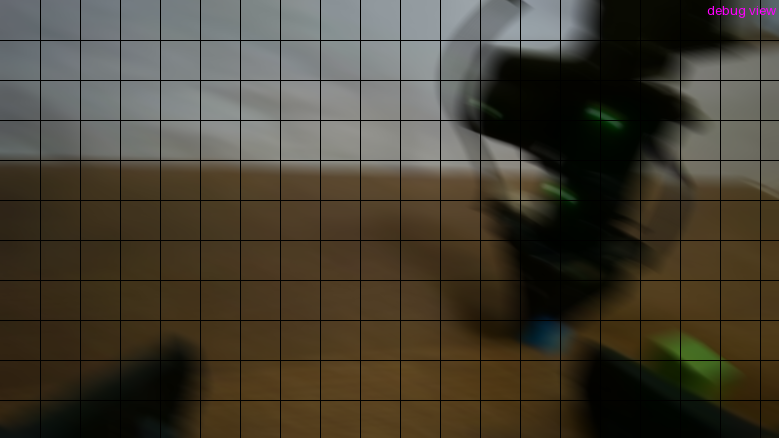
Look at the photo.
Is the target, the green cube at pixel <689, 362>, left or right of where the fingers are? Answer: right
